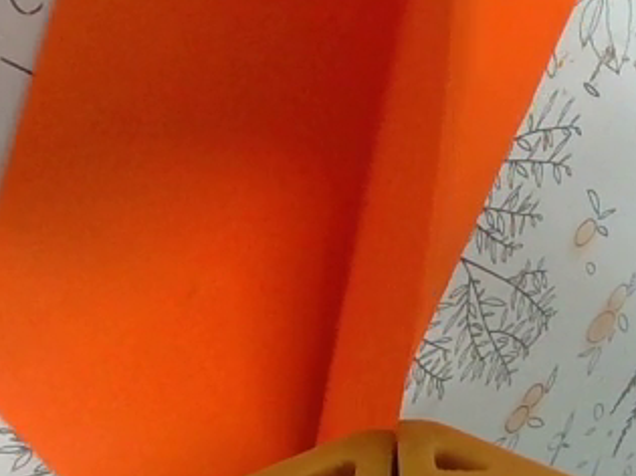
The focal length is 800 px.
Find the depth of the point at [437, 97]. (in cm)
13.8 centimetres
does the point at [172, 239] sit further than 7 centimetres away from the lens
yes
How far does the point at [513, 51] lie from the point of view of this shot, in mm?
150 millimetres
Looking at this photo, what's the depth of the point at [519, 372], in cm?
21.3 centimetres
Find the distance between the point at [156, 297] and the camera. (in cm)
12.8 centimetres
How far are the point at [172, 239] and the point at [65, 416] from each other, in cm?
3.3 centimetres
